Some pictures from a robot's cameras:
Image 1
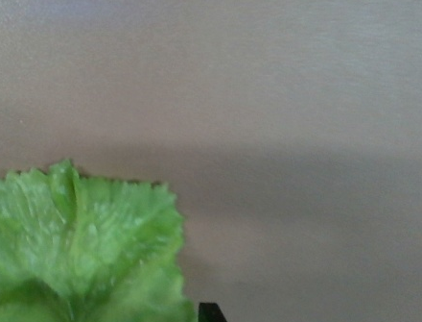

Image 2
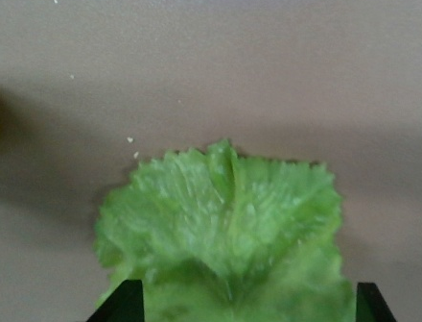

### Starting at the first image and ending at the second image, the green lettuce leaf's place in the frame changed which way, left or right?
right

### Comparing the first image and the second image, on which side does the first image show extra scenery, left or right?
right

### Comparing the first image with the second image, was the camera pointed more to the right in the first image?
yes

